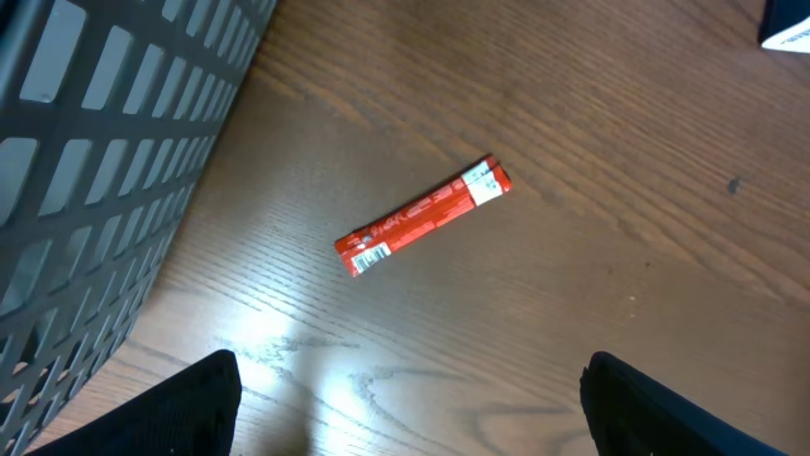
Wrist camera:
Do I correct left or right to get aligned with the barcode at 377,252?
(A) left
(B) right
A

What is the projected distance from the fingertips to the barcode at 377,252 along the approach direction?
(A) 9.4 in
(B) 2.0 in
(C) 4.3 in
A

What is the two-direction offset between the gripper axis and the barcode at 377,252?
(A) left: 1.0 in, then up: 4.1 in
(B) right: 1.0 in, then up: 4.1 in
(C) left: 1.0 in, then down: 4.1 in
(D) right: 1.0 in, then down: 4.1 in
C

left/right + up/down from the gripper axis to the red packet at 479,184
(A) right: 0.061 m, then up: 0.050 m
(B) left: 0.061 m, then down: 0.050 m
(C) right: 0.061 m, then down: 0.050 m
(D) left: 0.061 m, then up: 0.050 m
C

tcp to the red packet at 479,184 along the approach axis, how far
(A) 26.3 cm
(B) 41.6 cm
A

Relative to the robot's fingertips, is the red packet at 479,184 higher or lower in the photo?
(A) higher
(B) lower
A

